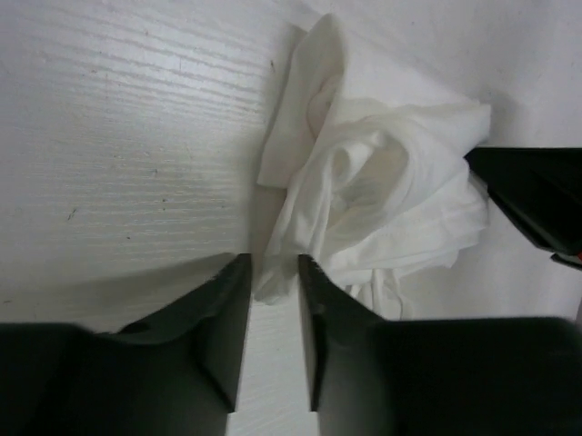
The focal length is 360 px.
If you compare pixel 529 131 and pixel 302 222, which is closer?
pixel 302 222

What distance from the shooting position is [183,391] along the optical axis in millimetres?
62

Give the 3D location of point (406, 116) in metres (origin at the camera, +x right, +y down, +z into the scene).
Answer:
(0.053, -0.046, 0.153)

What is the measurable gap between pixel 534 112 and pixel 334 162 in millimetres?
284

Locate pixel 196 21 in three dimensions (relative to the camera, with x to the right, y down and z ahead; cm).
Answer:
(-3.0, -7.0, 12.3)

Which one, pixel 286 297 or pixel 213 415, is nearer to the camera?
pixel 213 415

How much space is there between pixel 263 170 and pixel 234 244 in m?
0.03

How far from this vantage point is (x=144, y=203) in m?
0.12

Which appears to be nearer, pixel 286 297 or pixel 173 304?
pixel 173 304

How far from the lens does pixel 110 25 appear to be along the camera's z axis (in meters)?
0.11

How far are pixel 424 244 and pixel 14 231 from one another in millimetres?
178

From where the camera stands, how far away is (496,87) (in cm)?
26.3

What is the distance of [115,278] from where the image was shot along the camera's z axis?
4.92 inches

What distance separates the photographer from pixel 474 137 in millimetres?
196

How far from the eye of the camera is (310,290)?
102mm

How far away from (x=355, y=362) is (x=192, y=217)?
103 millimetres

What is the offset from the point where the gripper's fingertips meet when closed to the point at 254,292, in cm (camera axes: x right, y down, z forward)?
(-0.9, 1.5, 1.1)

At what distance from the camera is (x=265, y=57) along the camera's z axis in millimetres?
142

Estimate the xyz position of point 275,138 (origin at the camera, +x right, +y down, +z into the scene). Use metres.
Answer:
(-0.004, -0.036, 0.152)

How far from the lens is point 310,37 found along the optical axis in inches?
5.75

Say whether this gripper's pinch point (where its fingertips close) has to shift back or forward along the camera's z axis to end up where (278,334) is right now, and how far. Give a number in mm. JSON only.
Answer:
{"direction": "forward", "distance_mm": 31}

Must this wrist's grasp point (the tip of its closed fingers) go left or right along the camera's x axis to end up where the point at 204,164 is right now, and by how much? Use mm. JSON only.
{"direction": "left", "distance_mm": 26}

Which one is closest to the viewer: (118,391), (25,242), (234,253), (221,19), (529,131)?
(118,391)

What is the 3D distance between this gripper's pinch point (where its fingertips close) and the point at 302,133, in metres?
0.06

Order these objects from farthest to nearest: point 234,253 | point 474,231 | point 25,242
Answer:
1. point 474,231
2. point 234,253
3. point 25,242

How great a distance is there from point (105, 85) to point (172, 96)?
21 mm

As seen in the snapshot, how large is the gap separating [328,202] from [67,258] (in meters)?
0.09
